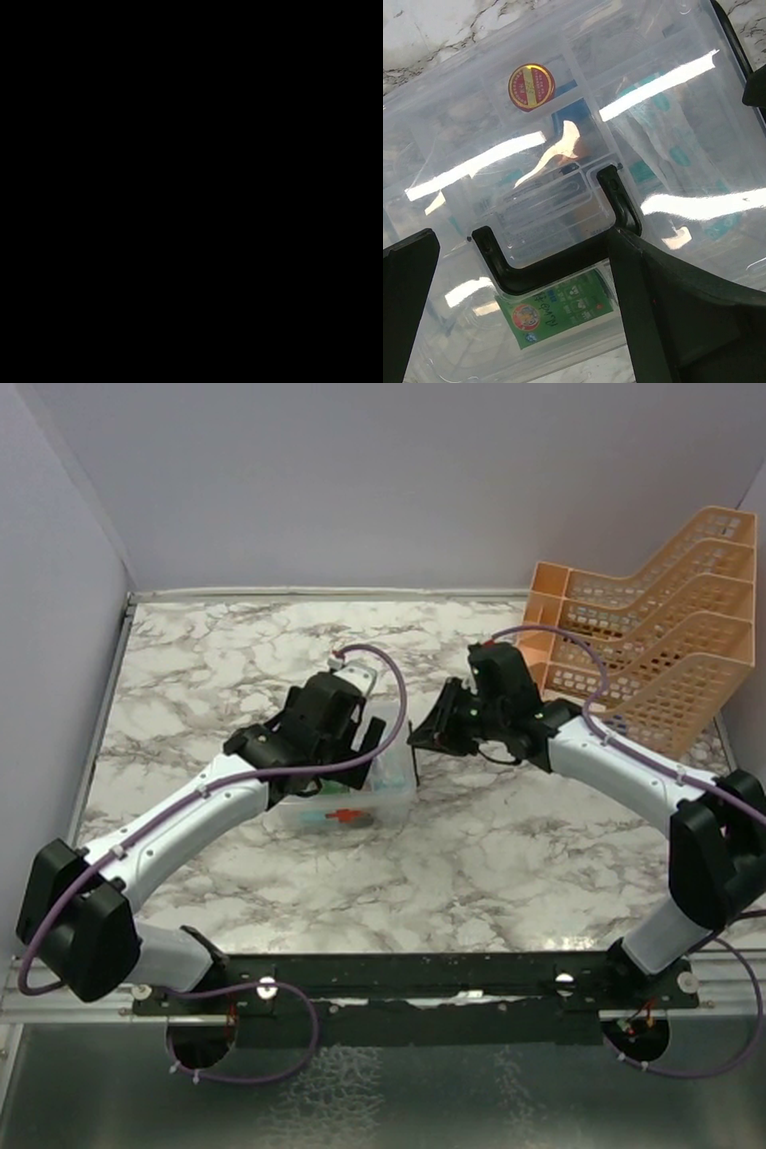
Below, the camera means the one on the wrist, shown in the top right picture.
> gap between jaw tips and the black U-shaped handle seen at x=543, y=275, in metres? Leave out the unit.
0.026
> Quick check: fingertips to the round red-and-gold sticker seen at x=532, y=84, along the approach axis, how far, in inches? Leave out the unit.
2.4
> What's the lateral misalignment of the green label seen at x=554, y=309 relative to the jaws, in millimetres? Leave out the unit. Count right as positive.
+16
